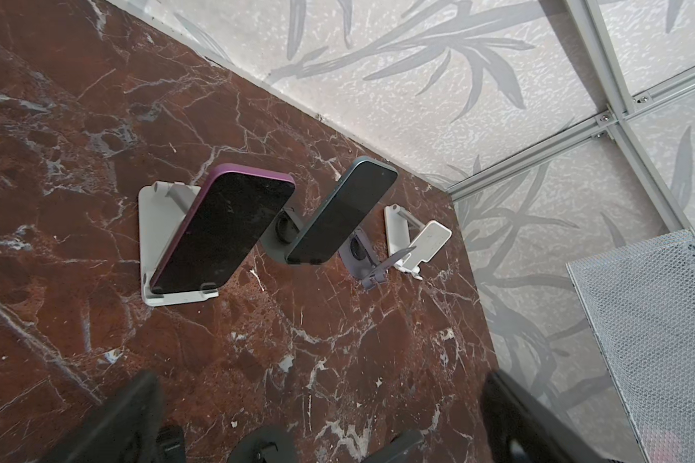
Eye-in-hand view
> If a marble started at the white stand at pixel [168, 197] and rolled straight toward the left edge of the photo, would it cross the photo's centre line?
No.
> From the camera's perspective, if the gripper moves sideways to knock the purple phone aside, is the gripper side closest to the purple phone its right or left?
Left.
